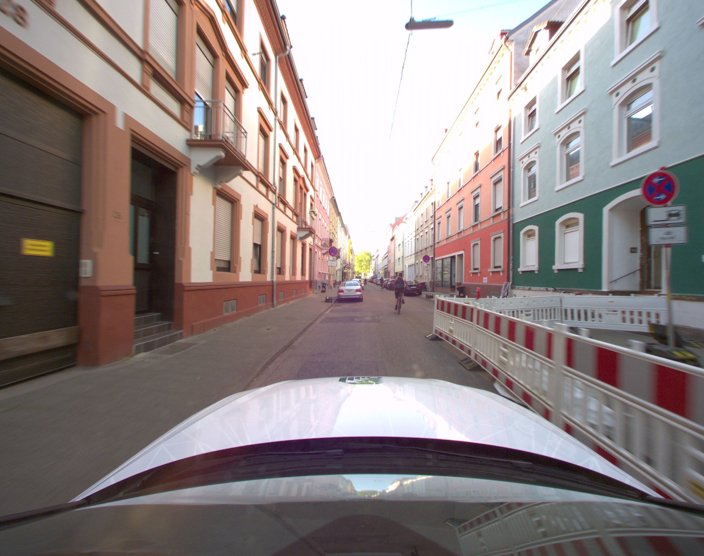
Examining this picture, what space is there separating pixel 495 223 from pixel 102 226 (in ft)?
55.2

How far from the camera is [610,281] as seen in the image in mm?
8464

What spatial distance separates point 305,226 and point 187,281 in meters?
13.3

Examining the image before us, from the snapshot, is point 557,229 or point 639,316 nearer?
point 639,316

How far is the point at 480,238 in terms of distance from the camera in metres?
17.5

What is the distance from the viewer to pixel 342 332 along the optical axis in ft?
24.6

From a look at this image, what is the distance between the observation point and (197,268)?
6408 millimetres

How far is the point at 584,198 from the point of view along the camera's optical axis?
938 cm

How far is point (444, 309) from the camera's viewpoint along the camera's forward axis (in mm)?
6138

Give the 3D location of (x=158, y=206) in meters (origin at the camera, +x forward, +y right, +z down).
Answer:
(5.87, -4.42, -1.54)

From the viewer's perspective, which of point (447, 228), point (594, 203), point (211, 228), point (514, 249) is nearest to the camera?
point (211, 228)

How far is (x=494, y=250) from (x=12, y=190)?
58.2ft

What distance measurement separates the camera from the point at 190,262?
6.11 meters

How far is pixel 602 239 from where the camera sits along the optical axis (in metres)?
8.66

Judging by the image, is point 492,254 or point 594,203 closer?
point 594,203

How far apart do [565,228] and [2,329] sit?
579 inches

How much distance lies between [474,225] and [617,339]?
42.8ft

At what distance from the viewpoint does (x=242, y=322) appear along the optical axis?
26.5 ft

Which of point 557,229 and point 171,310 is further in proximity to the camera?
point 557,229

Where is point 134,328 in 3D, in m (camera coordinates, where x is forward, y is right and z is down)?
(4.57, -3.86, 0.89)

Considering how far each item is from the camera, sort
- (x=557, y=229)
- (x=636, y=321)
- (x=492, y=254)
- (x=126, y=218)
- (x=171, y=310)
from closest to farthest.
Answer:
(x=126, y=218) < (x=171, y=310) < (x=636, y=321) < (x=557, y=229) < (x=492, y=254)

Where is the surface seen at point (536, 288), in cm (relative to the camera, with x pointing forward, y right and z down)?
(1179, 804, 55)

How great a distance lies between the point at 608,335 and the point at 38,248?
11634mm
